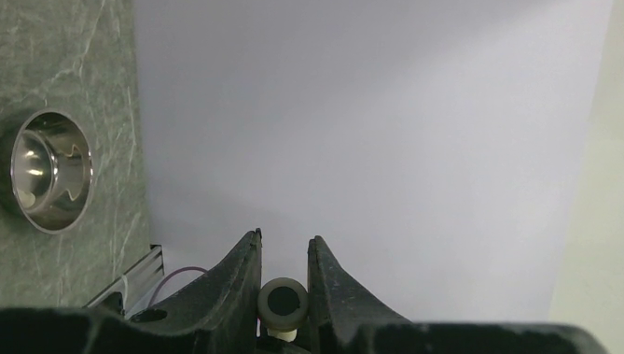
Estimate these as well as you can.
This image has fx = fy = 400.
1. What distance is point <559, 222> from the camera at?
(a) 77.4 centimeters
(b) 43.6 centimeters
a
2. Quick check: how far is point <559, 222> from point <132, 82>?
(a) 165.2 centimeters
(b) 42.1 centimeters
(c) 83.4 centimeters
c
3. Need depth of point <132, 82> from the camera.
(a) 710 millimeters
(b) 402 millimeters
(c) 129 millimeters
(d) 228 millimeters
a
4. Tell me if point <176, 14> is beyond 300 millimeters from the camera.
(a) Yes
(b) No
a
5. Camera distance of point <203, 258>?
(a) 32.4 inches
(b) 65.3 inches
a
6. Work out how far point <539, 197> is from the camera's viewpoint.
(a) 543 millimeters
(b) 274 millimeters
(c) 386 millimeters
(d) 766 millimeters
d
